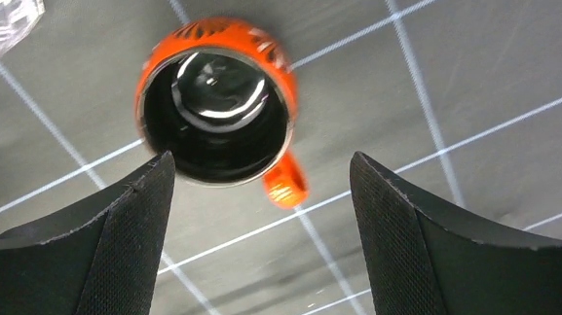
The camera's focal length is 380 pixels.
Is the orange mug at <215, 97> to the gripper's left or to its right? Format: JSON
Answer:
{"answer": "left"}
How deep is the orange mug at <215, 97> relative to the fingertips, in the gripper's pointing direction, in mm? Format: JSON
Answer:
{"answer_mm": 73}
